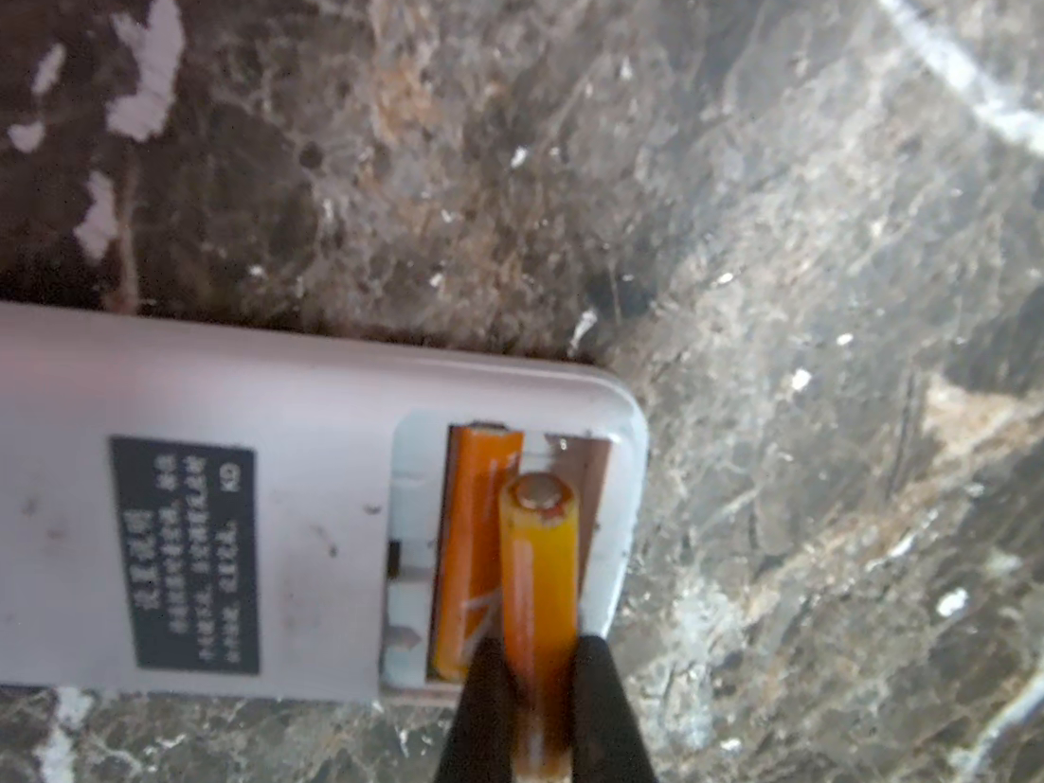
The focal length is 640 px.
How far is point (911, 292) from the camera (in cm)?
9.2
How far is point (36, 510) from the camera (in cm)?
8.4
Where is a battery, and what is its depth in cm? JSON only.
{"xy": [538, 506], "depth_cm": 7.9}
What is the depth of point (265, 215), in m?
0.088
